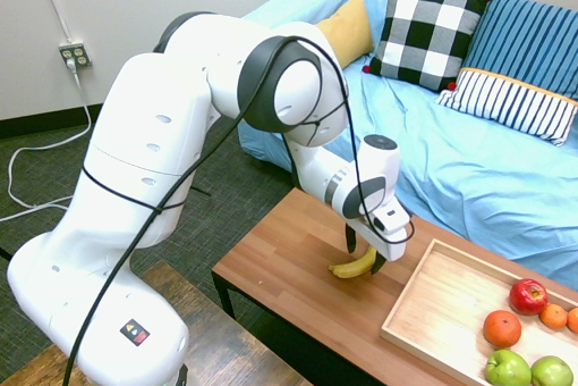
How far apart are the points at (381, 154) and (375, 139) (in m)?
0.045
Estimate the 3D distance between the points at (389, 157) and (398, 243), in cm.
19.7
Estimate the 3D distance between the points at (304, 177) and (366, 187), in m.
0.128
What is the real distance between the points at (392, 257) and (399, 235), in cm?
5.2
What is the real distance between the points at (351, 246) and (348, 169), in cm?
31.3
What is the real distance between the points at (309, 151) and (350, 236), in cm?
33.1
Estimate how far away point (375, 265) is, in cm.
105.8
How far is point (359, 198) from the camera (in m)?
0.839
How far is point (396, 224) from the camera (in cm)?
93.8
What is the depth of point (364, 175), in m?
0.852
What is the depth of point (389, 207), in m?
0.959
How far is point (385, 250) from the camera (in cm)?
98.7
